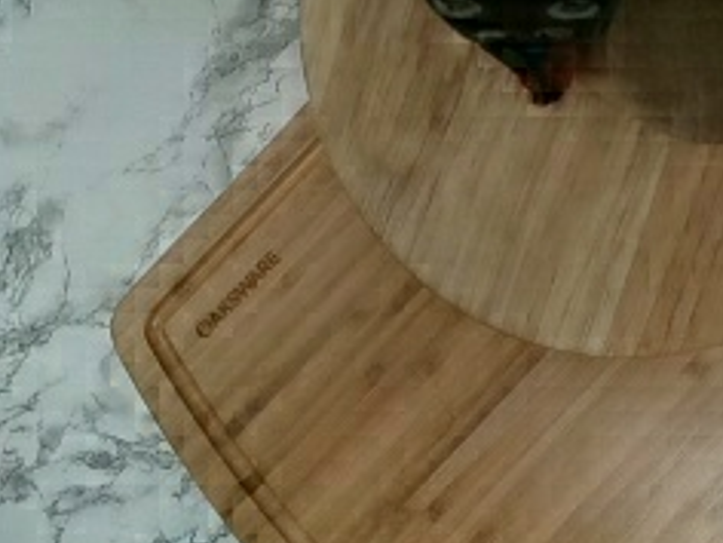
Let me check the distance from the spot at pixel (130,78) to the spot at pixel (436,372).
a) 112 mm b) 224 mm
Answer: b)
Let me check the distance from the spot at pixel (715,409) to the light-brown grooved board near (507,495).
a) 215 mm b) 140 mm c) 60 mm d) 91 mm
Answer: d)
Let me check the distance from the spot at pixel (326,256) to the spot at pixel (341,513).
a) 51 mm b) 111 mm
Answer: b)
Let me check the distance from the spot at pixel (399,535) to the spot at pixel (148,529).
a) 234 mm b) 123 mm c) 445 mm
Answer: b)
